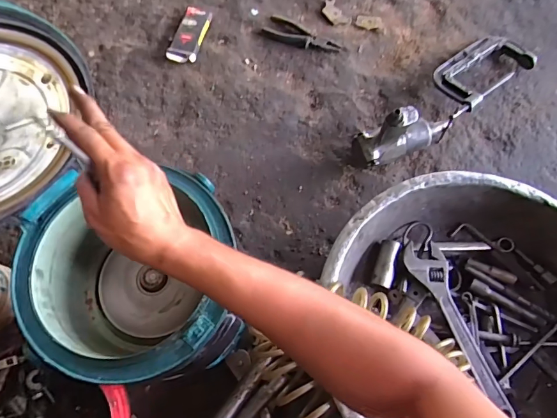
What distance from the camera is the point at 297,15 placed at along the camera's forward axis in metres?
0.91

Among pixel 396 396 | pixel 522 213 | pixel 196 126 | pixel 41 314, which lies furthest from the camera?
pixel 196 126

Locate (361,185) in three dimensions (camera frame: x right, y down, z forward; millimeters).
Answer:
(158, -44, 767)

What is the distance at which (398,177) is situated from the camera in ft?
2.55

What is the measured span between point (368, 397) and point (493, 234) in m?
0.50

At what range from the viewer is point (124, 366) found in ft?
1.49

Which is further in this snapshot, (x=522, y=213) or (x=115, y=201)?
(x=522, y=213)

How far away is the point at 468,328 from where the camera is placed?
0.64 m

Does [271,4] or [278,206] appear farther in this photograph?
[271,4]

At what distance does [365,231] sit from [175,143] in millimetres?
407

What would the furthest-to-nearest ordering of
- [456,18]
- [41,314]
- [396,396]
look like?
[456,18] > [41,314] > [396,396]

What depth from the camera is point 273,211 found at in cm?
73.9

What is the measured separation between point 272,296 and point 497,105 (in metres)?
0.70

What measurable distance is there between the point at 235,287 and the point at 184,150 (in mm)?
478

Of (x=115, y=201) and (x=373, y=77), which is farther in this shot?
(x=373, y=77)

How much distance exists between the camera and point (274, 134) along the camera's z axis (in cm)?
79.9

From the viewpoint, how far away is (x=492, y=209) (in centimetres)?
69.0

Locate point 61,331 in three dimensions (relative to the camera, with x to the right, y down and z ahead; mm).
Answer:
(-265, 149, 491)

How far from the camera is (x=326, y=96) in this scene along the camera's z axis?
0.84 meters

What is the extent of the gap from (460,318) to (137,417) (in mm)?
524

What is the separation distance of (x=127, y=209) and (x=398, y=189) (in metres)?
0.42

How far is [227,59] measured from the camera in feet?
2.83

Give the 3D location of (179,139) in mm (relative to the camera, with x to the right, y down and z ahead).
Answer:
(-195, -138, 795)
